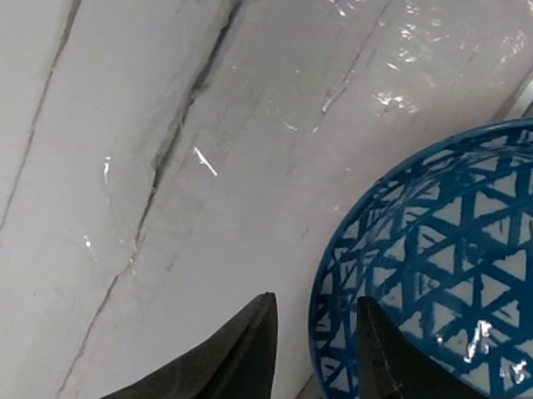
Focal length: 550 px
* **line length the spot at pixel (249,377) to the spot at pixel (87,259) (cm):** 15
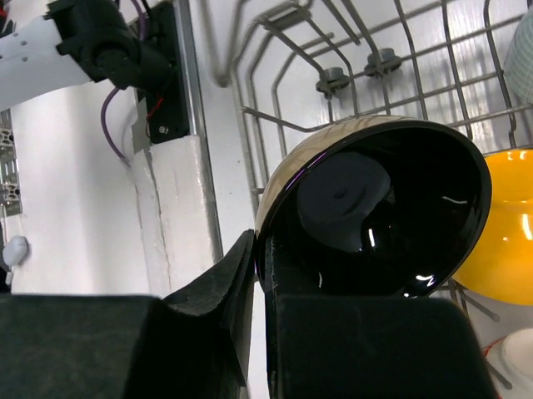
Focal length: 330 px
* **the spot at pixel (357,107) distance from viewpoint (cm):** 35
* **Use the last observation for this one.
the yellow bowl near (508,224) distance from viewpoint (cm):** 19
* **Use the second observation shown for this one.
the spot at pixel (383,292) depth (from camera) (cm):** 17
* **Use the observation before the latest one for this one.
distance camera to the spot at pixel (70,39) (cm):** 21
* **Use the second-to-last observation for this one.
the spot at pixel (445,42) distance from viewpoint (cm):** 17
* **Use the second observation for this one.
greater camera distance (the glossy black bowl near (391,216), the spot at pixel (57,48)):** spot at pixel (57,48)
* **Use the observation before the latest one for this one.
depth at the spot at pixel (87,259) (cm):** 23
